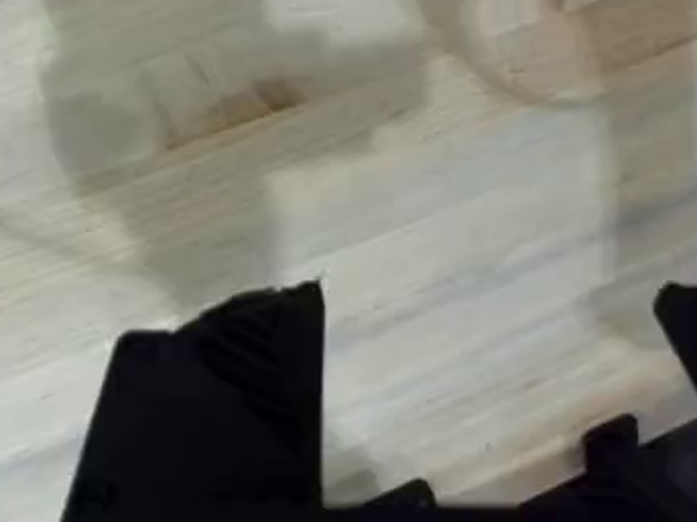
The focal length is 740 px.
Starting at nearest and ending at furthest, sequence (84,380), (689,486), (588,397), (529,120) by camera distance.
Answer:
(84,380) < (529,120) < (588,397) < (689,486)

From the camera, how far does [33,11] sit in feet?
1.09

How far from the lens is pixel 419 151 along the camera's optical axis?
1.412 ft

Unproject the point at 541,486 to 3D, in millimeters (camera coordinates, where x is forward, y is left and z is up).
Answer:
(585, -150, -175)

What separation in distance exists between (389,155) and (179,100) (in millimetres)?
123

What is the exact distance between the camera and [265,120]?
15.43 inches

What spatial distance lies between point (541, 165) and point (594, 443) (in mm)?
241

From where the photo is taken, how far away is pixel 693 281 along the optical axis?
0.55 m

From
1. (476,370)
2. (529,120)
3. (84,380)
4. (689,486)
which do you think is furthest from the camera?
(689,486)

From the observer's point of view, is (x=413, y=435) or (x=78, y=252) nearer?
(x=78, y=252)

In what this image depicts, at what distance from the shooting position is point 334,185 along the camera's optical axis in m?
0.42

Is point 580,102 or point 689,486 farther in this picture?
point 689,486

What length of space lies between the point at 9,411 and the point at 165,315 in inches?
3.97

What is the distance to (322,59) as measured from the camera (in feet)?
1.28

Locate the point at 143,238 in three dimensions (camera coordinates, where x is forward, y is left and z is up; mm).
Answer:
(395, 111, 12)

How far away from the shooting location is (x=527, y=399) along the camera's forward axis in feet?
1.78

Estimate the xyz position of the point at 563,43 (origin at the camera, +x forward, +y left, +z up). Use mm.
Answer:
(434, -126, 127)

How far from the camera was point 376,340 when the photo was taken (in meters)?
0.47

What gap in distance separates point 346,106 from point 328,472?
249mm

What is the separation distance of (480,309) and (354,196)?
127 mm

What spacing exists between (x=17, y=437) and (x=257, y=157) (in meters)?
0.21

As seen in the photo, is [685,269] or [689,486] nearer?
[685,269]

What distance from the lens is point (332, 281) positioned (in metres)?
0.45
